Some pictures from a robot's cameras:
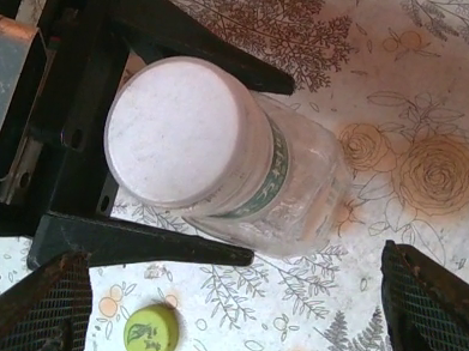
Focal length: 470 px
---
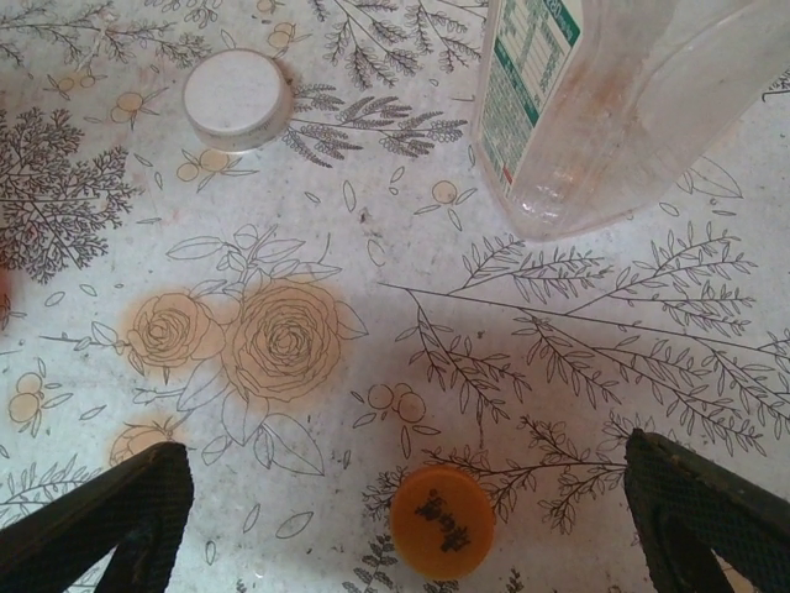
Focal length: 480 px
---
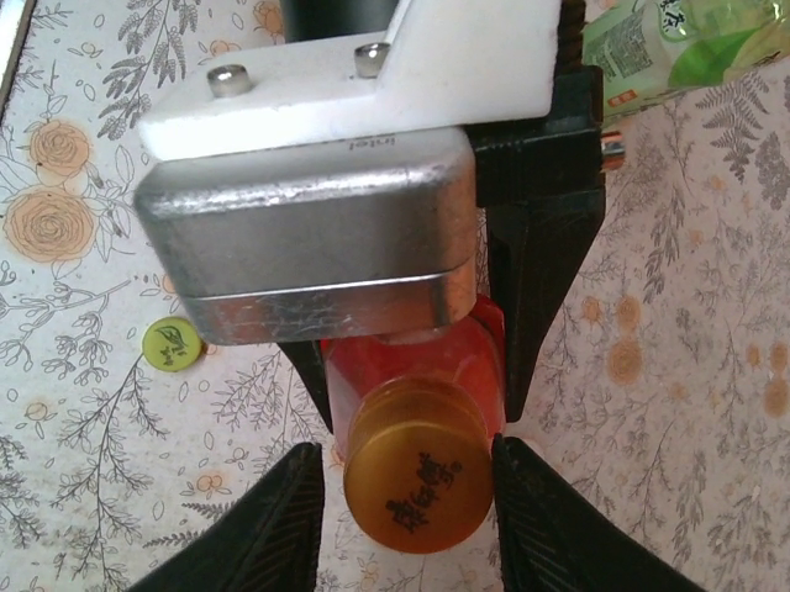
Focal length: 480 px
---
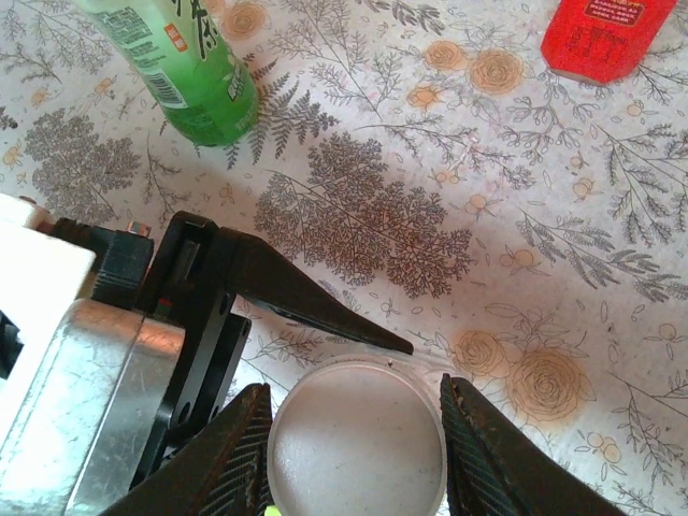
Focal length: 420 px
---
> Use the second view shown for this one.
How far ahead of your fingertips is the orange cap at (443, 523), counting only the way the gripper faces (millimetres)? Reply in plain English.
Around 19 mm forward.
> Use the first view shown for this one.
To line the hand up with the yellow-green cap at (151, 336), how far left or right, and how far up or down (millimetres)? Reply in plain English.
That's 43 mm to the left and 154 mm down.
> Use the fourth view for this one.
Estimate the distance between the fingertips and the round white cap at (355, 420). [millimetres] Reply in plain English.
Estimated at 4 mm.
